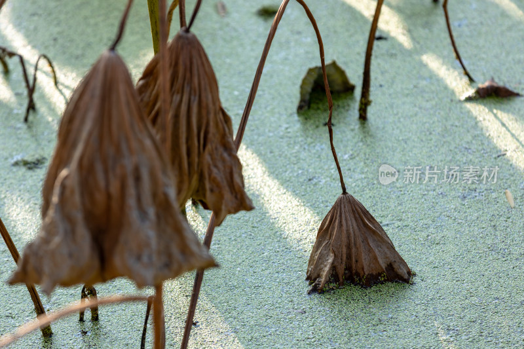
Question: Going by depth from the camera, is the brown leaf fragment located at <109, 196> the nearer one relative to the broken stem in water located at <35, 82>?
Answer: Yes.

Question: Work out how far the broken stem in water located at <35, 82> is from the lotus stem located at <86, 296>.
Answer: ~2.0 feet.

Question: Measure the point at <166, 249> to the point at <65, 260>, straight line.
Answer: ~0.3 feet.

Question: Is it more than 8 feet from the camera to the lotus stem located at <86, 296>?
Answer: No.

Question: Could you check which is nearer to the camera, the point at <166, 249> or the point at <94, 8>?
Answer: The point at <166, 249>.

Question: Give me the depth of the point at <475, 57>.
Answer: ~6.0 feet.

